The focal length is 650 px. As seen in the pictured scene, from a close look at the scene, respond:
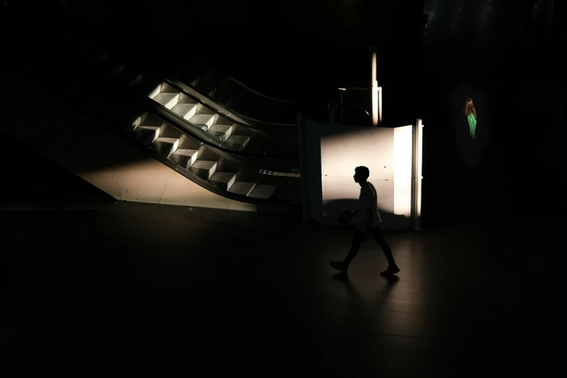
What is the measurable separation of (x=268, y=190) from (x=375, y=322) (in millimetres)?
5131

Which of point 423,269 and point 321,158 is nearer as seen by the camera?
point 423,269

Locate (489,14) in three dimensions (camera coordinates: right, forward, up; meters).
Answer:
(9.33, 29.53, 7.91)

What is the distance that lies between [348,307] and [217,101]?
27.5 ft

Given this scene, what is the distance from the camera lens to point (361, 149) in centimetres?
966

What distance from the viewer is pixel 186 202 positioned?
11469 mm

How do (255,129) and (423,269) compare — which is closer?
(423,269)

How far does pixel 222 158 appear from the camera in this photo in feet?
39.3

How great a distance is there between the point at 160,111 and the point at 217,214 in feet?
8.28

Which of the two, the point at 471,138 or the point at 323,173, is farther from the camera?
the point at 471,138

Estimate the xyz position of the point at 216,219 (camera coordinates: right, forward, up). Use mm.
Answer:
(-1100, 10664, -503)

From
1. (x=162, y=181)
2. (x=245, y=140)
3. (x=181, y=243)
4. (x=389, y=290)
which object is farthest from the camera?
(x=245, y=140)

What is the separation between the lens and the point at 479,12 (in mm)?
30109

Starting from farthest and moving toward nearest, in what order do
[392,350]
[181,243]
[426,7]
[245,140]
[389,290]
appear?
[426,7], [245,140], [181,243], [389,290], [392,350]

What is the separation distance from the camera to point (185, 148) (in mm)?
12203

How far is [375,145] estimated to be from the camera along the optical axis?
31.3ft

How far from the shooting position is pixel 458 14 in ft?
98.2

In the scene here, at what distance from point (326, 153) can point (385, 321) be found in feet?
12.2

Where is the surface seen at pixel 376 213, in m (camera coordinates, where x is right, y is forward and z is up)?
(1.12, 7.86, -0.29)

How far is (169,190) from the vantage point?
37.8 ft

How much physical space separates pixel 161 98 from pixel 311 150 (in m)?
4.95

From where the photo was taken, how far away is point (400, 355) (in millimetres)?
6082

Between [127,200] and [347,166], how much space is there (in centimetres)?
433
